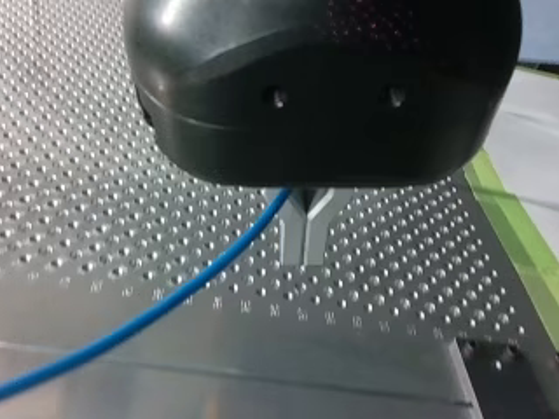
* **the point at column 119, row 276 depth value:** 0.355 meters
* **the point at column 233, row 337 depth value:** 0.337 meters
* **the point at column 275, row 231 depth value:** 0.432 meters
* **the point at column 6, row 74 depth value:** 0.528 meters
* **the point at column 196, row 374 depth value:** 0.309 meters
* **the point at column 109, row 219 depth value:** 0.397 meters
